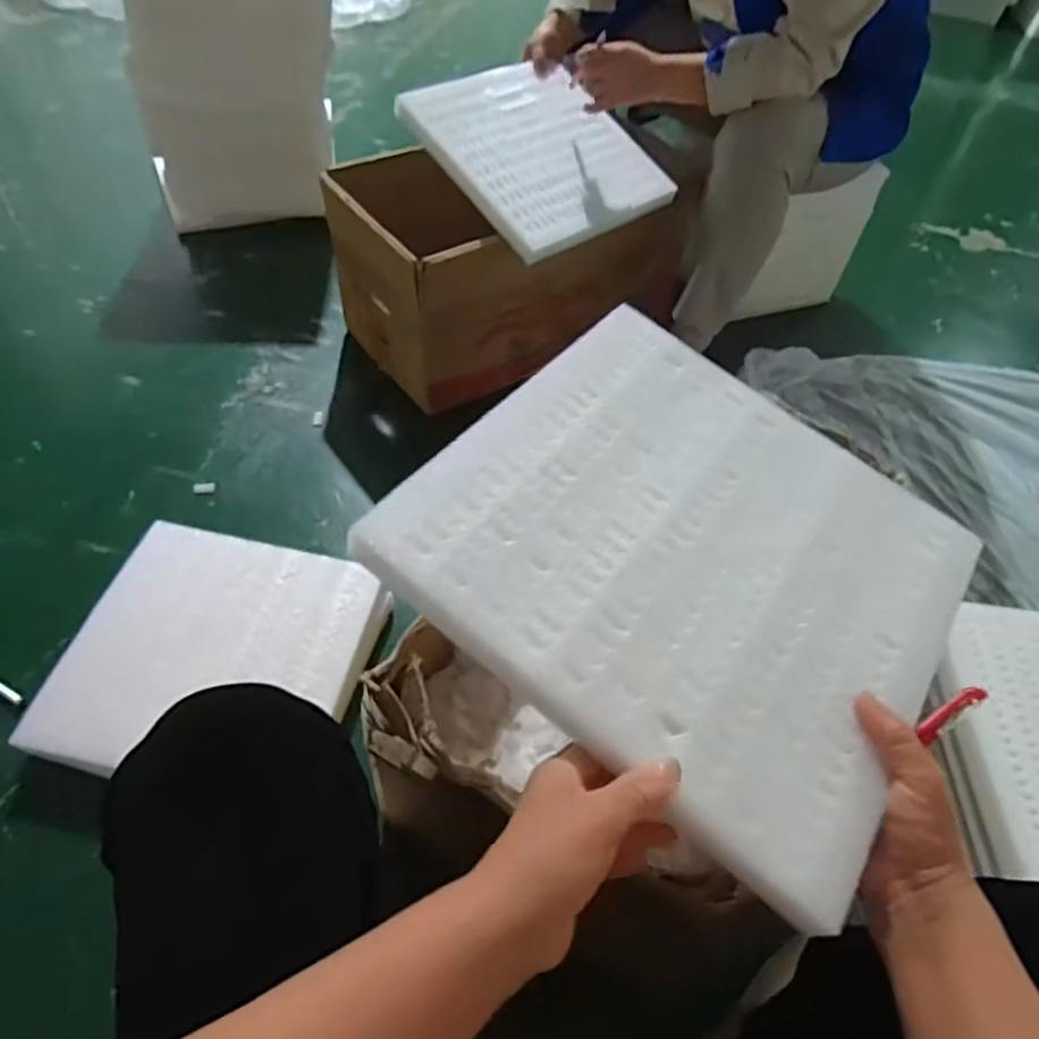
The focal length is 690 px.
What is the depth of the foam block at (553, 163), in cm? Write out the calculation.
Edge pixels: (396, 99), (677, 190)
True size: about 47.5 cm
Size in the image = sqrt((677 - 396)^2 + (190 - 99)^2) = 295 px
Distance = focal length * true size / size in the image = 690 * 47.5 / 295 = 111.1 cm
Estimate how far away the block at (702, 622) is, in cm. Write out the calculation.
Edge pixels: (377, 502), (853, 903)
True size: about 43.0 cm
Size in the image = sqrt((853 - 377)^2 + (903 - 502)^2) = 622 px
Distance = focal length * true size / size in the image = 690 * 43.0 / 622 = 47.7 cm
